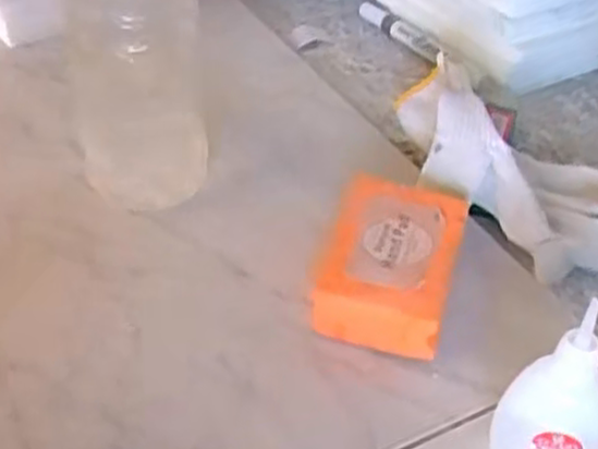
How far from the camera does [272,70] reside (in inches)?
23.04

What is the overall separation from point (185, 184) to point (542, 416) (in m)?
0.242

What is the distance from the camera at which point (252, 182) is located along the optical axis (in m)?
0.470

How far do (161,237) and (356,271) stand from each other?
11.8 centimetres

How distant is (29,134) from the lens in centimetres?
51.2

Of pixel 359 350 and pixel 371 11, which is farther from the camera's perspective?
pixel 371 11

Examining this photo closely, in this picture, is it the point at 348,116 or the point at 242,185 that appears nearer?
the point at 242,185

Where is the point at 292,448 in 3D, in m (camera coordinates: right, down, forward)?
(-0.003, 0.093, 0.349)

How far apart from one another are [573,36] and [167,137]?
326 millimetres

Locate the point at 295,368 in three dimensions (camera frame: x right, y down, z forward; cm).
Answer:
(-0.1, 6.6, 38.1)

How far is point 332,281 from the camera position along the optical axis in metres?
0.381

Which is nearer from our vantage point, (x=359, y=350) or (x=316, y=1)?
(x=359, y=350)

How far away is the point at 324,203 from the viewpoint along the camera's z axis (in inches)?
17.65

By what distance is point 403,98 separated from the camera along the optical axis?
0.513 m

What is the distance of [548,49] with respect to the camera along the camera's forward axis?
1.956 ft

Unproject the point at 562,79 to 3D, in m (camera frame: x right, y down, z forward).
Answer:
(0.199, -0.110, 0.622)

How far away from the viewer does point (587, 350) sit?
287mm

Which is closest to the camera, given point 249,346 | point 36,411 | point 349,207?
point 36,411

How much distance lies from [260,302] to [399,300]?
75 mm

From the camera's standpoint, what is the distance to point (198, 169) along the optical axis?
47.2 centimetres

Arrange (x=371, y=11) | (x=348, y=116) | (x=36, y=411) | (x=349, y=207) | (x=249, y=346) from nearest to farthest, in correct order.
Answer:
1. (x=36, y=411)
2. (x=249, y=346)
3. (x=349, y=207)
4. (x=348, y=116)
5. (x=371, y=11)

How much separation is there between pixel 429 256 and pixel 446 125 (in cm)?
9.2
